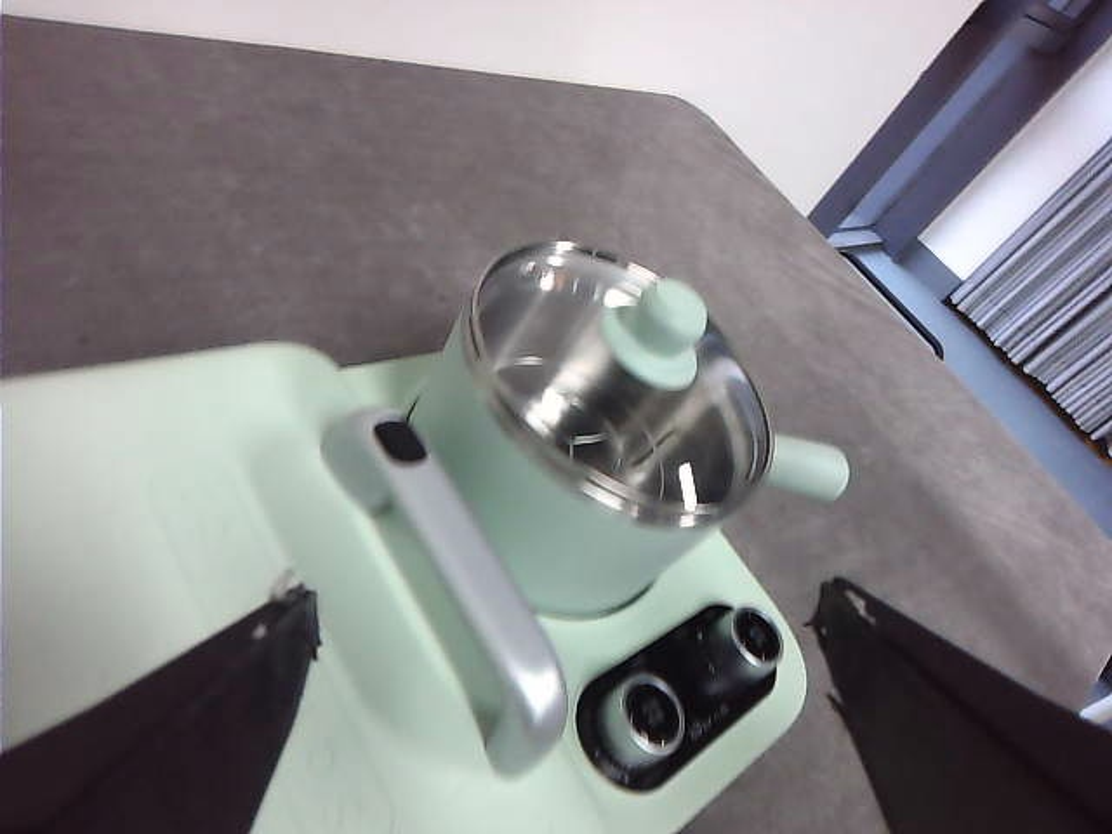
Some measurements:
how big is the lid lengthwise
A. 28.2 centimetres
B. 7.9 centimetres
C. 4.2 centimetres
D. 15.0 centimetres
D
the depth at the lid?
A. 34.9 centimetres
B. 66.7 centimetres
A
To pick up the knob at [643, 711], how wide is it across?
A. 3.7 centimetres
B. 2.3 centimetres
A
